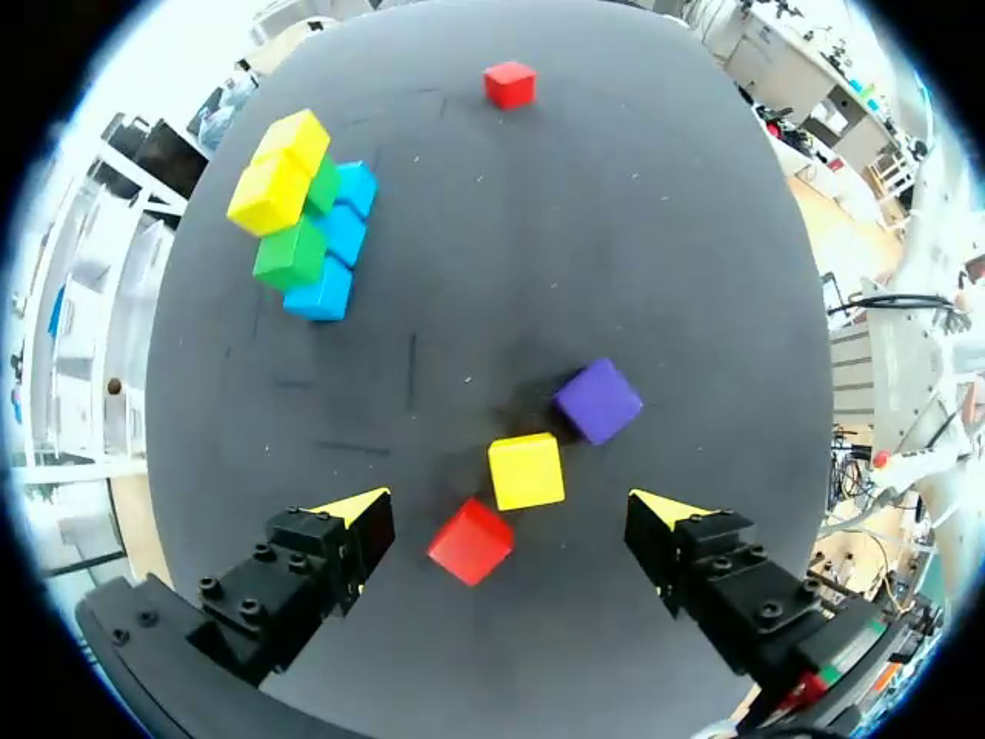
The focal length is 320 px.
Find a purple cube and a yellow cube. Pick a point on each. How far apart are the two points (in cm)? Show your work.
Purple cube: pixel (601, 401), depth ≈ 14.3 cm
Yellow cube: pixel (525, 462), depth ≈ 14.2 cm
Gap across the image ≈ 4.4 cm
Depth gap = 14.3 - 14.2 = 0.1 cm
Distance = √(gap across the image² + depth gap²) = √(4.4² + 0.1²) = 4.4 cm
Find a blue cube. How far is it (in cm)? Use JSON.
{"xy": [319, 300], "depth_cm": 15.3}
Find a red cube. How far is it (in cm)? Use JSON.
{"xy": [473, 542], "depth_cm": 13.9}
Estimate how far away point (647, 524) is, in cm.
9.3
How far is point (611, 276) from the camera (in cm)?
17.9
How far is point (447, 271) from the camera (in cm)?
18.2
